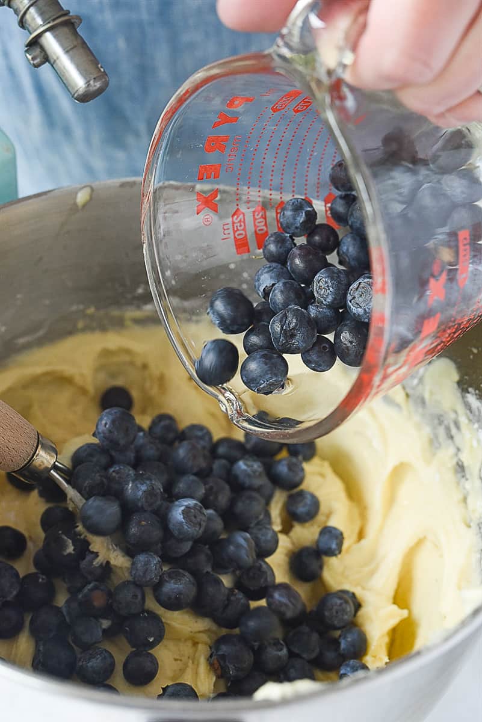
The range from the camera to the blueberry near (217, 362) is 0.29m.
